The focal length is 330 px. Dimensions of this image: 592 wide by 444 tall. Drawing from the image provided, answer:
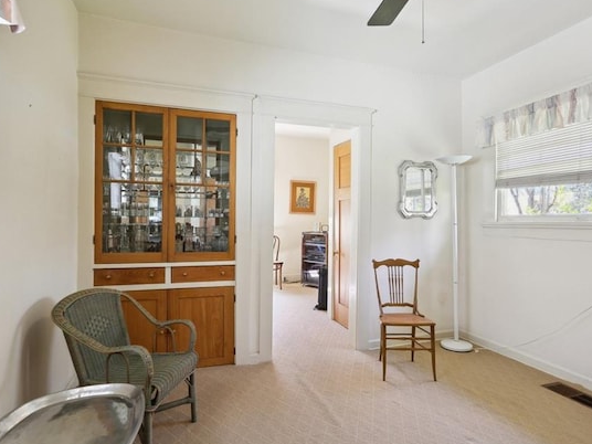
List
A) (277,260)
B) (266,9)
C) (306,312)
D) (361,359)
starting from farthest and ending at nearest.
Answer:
(277,260), (306,312), (361,359), (266,9)

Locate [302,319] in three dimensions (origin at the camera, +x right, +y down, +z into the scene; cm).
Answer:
(8, 132, 451)

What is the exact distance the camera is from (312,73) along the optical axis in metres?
3.31

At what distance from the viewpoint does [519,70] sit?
330 cm

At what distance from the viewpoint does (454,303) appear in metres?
3.60

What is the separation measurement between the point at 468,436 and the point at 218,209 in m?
2.52

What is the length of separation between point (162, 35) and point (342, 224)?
2.73m

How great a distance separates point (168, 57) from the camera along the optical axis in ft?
9.45

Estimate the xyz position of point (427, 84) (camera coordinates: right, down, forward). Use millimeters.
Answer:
(1475, -1543, 3756)

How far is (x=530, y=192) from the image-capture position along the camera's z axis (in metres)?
3.25

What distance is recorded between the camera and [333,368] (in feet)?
10.0

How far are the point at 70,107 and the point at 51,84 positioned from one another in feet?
1.31

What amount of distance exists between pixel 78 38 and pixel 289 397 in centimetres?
329

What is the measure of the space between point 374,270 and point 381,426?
1.38 m

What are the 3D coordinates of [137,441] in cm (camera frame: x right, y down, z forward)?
(-97, 134, 202)

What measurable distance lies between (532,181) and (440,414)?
2285 mm

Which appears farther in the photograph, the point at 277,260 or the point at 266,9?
the point at 277,260

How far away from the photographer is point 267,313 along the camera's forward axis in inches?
125

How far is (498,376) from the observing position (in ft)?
9.68

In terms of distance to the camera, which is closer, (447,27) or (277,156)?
(447,27)

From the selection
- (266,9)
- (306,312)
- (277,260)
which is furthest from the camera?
(277,260)

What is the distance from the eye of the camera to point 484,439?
209cm

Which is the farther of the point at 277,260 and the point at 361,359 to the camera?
the point at 277,260
